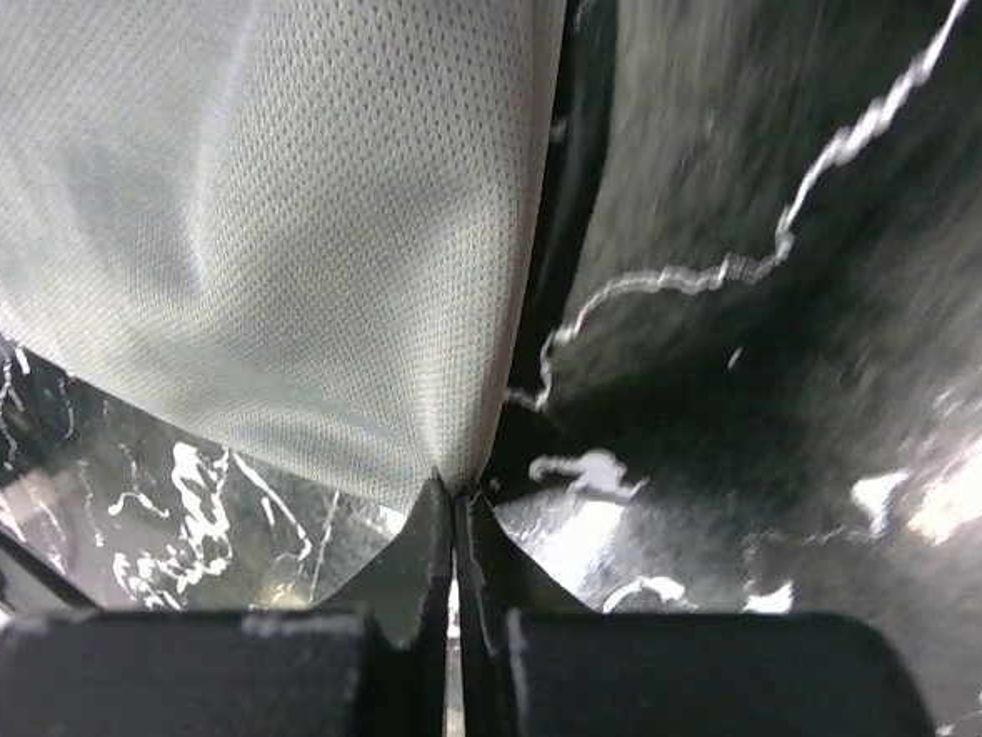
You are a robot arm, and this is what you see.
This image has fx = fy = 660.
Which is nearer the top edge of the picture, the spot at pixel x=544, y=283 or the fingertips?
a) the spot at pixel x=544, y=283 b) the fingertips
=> a) the spot at pixel x=544, y=283
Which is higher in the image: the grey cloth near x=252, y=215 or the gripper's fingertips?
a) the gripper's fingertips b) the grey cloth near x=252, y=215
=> b) the grey cloth near x=252, y=215
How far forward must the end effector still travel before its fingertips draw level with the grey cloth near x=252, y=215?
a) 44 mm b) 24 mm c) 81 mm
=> b) 24 mm
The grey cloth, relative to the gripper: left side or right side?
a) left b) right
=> a) left
